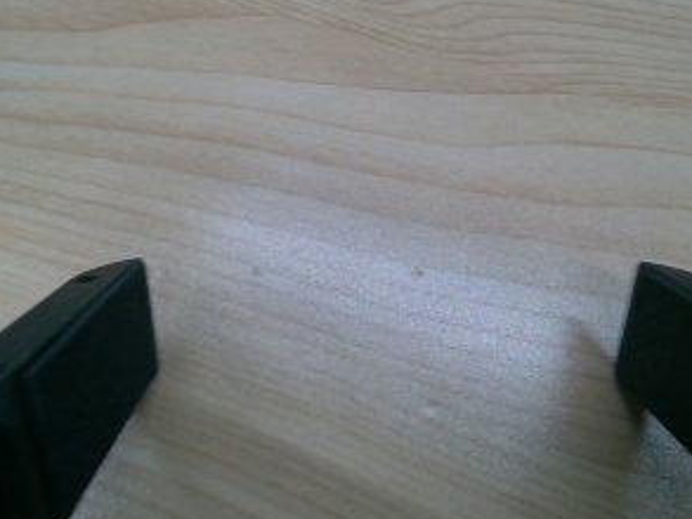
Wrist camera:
the surface at (603,416) depth (from camera) (cm) = 9.4
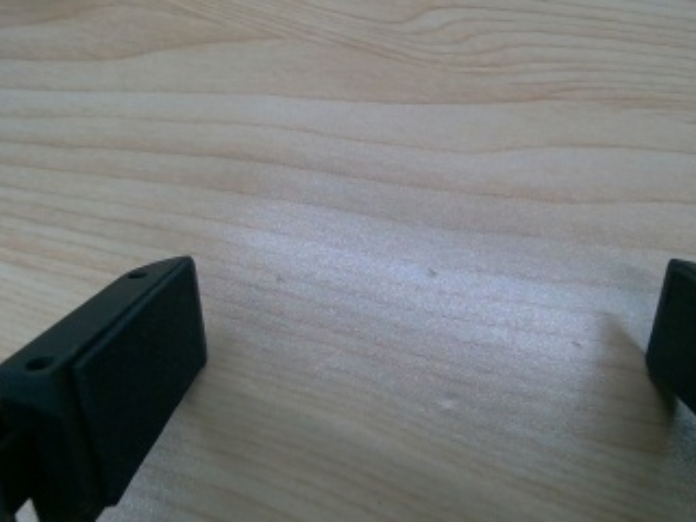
the surface at (642,392) depth (from camera) (cm) = 9.0
